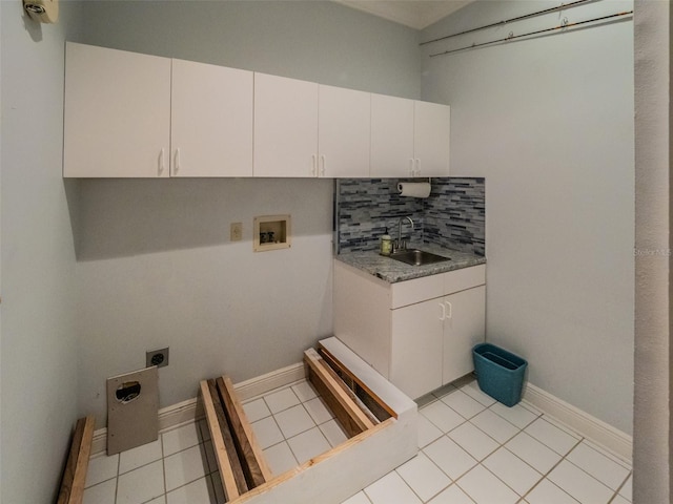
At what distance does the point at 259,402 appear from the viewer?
2299mm

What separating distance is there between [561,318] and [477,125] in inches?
56.0

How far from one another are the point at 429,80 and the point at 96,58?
2.33 m

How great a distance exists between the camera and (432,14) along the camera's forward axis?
8.75 feet

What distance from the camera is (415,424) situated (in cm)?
186

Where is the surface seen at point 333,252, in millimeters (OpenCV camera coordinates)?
(-20, 4, 2562)

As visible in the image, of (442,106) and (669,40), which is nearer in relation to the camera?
(669,40)

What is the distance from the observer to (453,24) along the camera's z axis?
2.56m

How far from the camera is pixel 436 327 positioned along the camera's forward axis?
7.29 ft

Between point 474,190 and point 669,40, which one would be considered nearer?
point 669,40

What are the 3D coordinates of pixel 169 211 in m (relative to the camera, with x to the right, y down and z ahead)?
(-0.96, -0.23, 1.96)

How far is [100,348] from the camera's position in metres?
1.85

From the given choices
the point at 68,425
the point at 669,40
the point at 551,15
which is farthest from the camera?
the point at 551,15

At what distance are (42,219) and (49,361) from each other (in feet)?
1.85

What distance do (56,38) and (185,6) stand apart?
85 centimetres

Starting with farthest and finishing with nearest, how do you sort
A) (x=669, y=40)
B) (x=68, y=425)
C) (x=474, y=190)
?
(x=474, y=190) → (x=68, y=425) → (x=669, y=40)

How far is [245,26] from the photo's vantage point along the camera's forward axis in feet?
6.79

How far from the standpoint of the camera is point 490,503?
5.18ft

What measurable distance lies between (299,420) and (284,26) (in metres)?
2.53

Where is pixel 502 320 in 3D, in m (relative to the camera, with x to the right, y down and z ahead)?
(1.19, 0.49, 2.43)

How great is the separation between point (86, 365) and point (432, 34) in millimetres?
3331

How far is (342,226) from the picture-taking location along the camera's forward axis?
8.25 ft

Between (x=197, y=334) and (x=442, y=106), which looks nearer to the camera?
(x=197, y=334)
